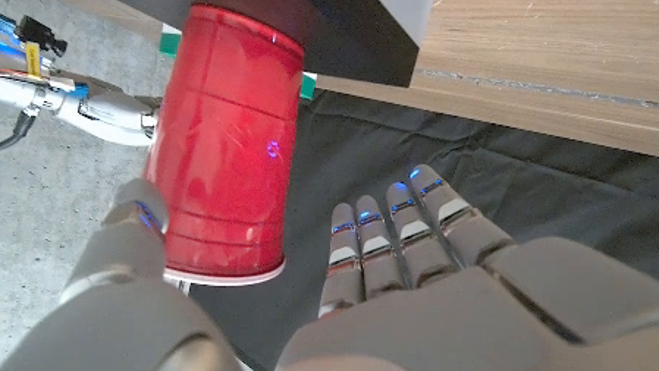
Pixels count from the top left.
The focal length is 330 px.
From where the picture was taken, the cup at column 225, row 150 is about 0.163m away.
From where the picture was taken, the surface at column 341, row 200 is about 0.859m away.
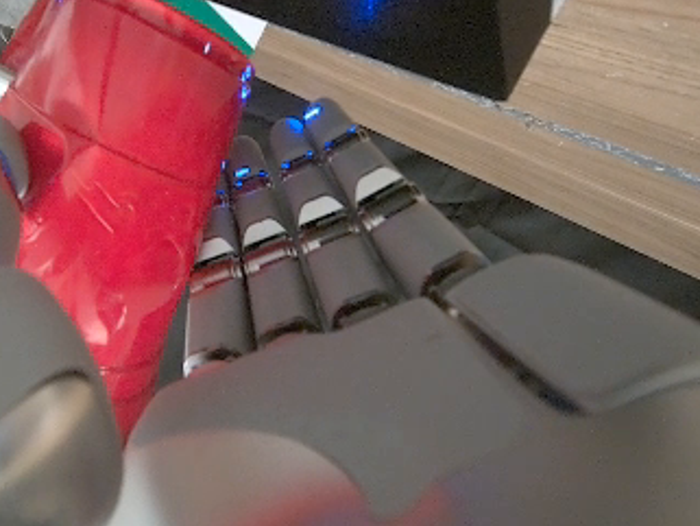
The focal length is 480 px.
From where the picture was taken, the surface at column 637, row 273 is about 0.641m away.
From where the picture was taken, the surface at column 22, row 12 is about 0.797m away.
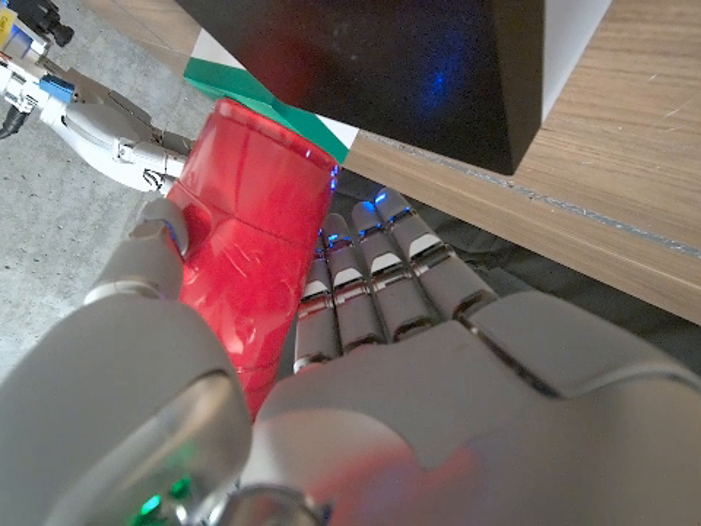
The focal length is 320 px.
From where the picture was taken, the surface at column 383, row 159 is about 0.560m away.
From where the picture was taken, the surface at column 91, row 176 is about 0.775m away.
